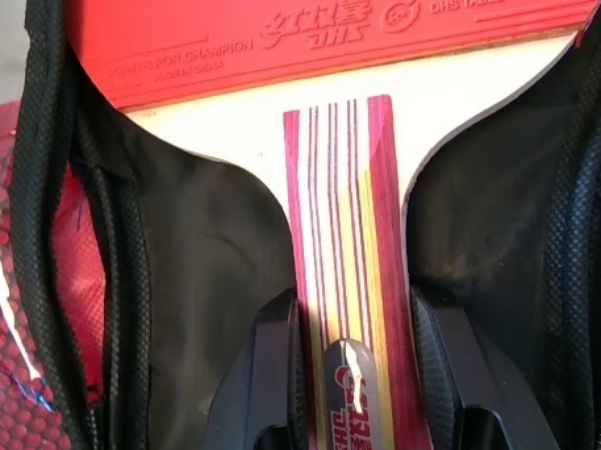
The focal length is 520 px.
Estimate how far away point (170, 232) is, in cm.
14.1
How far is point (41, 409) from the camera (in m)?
0.139
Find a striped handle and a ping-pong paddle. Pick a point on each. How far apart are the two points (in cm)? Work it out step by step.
Striped handle: at (368, 433), depth ≈ 11.6 cm
Ping-pong paddle: at (318, 74), depth ≈ 11.9 cm
Gap across the image ≈ 8.2 cm
Depth gap = 11.9 - 11.6 = 0.3 cm
Straight-line distance = √(gap across the image² + depth gap²) = √(8.2² + 0.3²) = 8.2 cm
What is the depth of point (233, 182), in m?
0.141
